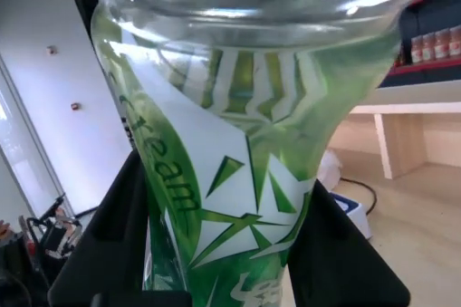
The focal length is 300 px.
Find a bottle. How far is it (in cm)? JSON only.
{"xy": [457, 31], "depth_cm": 174.7}
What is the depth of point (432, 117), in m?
0.633
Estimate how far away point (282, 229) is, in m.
0.084
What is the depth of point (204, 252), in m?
0.088
